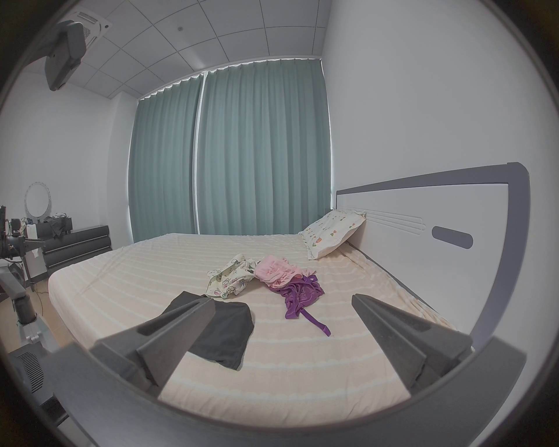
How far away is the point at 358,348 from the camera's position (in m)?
0.286

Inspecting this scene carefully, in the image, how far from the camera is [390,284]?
532 millimetres

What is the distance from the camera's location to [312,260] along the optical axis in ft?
2.910

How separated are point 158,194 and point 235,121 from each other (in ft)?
5.261

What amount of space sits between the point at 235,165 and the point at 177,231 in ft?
4.319

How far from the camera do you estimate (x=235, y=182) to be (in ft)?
6.120

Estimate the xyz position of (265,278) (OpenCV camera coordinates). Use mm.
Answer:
(-56, 218, 579)

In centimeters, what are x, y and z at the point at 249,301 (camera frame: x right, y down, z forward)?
(-11.0, 28.9, 51.8)

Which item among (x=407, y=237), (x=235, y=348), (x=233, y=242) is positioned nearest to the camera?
(x=235, y=348)

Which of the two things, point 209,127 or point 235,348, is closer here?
point 235,348

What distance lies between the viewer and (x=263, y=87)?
1.630 meters

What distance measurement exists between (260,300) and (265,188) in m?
1.518

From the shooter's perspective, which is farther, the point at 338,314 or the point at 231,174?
the point at 231,174

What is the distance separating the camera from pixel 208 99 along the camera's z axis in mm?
1696

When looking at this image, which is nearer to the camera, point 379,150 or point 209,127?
point 379,150

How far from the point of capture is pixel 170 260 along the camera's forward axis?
0.864m

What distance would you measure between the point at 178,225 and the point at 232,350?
2.213 metres

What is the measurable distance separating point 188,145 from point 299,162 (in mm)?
1586

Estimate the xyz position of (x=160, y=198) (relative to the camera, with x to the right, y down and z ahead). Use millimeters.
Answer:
(-1830, -403, 1951)

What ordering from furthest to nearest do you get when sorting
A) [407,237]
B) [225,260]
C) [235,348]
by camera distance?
[225,260]
[407,237]
[235,348]

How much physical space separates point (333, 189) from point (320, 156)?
0.456 m

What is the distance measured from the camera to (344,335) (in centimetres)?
33.7

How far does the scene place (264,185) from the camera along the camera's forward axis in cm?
184.9
